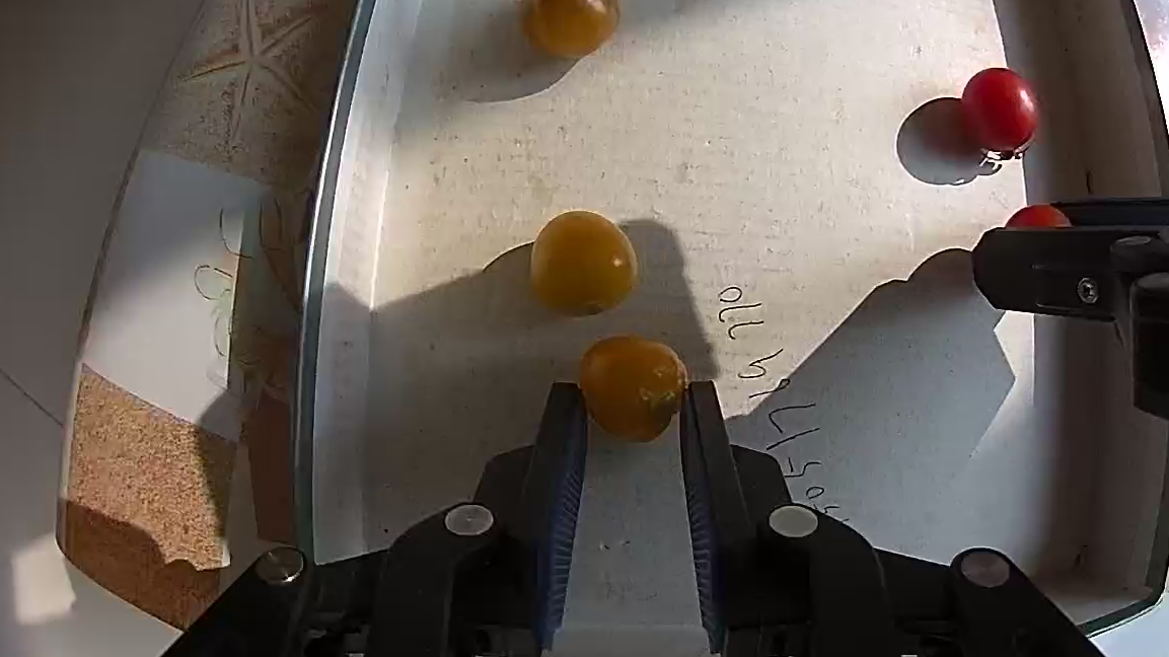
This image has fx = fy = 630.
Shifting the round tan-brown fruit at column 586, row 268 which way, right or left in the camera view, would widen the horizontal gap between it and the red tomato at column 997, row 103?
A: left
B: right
A
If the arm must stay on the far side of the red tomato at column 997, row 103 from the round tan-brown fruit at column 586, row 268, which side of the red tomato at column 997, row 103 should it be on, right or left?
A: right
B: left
A
